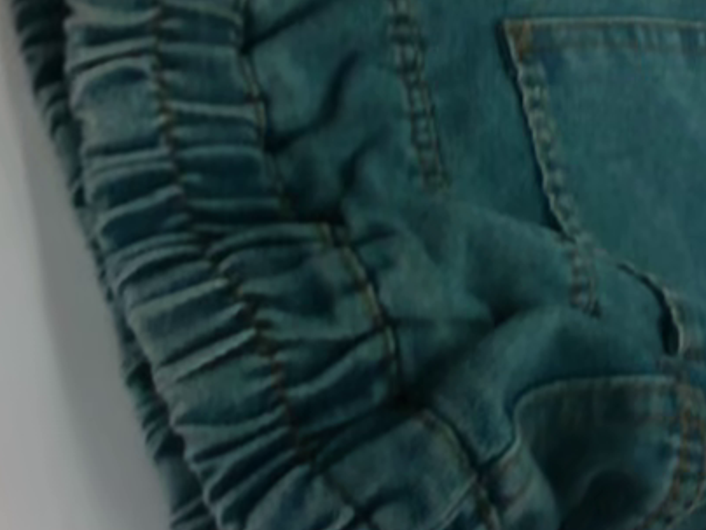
Operator: Need depth of the surface at column 325, row 271 from the camera.
Robot: 8.7 inches
Operator: If you stretched a string from the surface at column 617, row 340 straight to the surface at column 159, row 58, how long would it be?
Robot: 4.8 inches
Operator: Give an estimate of the distance between the surface at column 479, row 49 and the surface at column 640, row 55.
Robot: 2.6 inches
Operator: What is the direct line distance between the surface at column 383, row 184 and the surface at column 325, row 271?
Robot: 1.3 inches
Operator: What distance separates the surface at column 297, row 151 from the camera?
Robot: 9.0 inches
Operator: The surface at column 640, row 55 vs the surface at column 159, row 58: how much deeper into the scene is the first?
Robot: 4.3 inches
